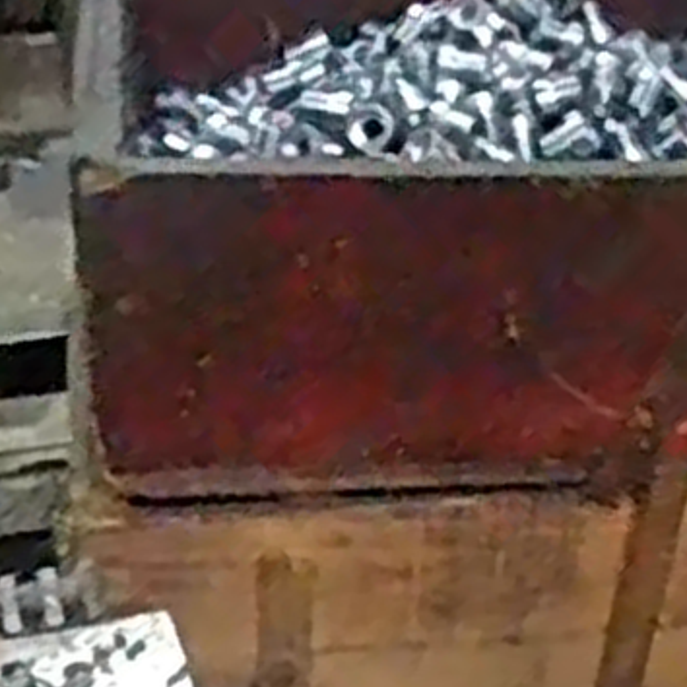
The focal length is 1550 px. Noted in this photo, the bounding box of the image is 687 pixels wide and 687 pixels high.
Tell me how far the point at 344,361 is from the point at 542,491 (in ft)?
0.393

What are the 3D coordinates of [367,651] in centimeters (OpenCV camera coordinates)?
(1.2, 14.8, 73.8)

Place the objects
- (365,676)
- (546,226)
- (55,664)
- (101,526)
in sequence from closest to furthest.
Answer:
(55,664) → (546,226) → (101,526) → (365,676)

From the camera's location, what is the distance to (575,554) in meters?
0.718

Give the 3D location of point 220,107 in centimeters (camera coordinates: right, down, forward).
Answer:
(-5.8, -11.1, 74.1)

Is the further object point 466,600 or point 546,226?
point 466,600

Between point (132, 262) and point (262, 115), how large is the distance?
0.137 meters

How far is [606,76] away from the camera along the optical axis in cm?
73.0

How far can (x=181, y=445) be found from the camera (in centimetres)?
64.9

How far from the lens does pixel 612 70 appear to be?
73.2 centimetres

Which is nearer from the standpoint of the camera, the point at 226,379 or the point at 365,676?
the point at 226,379

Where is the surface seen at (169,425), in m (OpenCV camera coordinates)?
(-0.071, 0.034, 0.642)

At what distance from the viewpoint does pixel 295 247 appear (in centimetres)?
61.0

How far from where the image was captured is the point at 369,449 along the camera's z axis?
26.15 inches

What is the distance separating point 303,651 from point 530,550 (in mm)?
119

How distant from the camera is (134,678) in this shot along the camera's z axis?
1.785ft

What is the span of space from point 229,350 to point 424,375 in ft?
0.270

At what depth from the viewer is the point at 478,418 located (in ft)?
2.171

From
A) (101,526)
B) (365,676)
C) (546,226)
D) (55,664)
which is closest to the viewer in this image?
(55,664)

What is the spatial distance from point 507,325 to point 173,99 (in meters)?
0.241

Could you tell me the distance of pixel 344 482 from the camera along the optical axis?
2.211 feet

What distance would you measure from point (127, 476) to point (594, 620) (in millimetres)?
246
